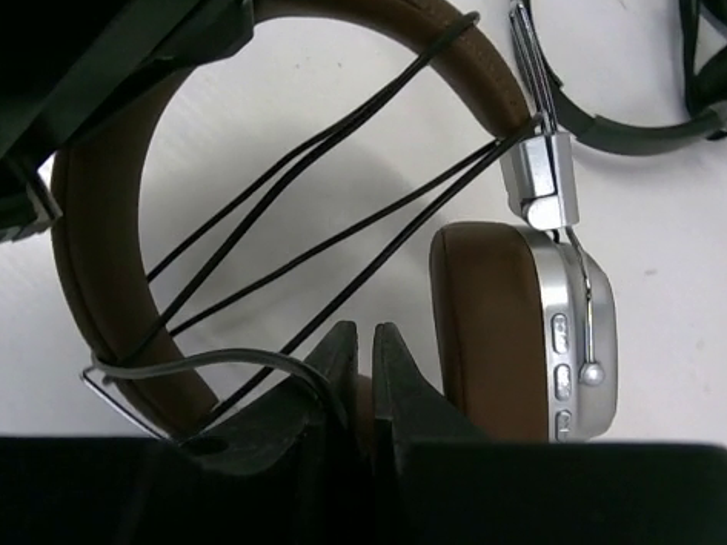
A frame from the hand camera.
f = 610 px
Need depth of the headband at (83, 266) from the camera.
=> Somewhere near 0.151 m.
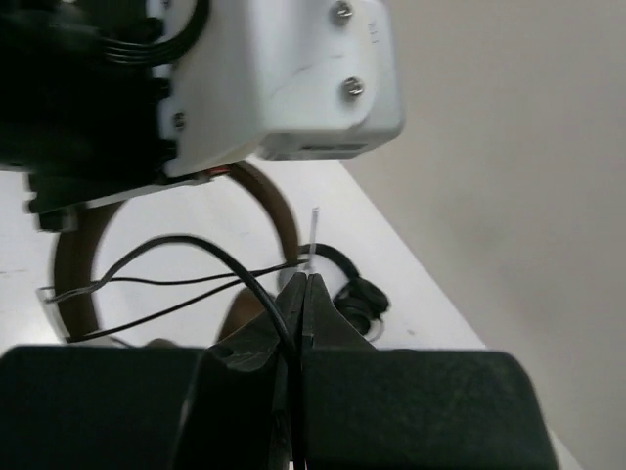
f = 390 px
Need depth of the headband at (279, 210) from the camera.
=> Somewhere near 0.214 m.
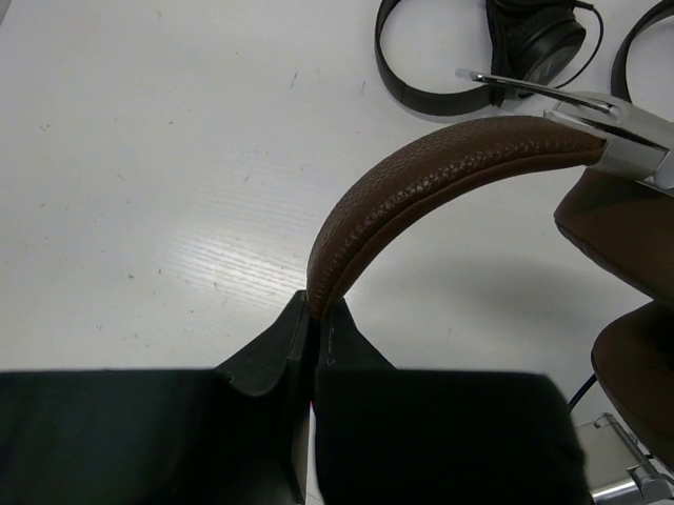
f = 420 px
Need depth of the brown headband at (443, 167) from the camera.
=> Somewhere near 0.098 m.
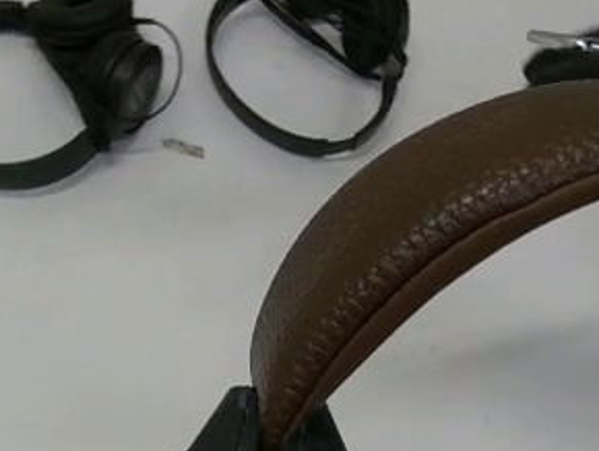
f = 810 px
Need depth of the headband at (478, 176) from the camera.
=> Somewhere near 0.102 m.
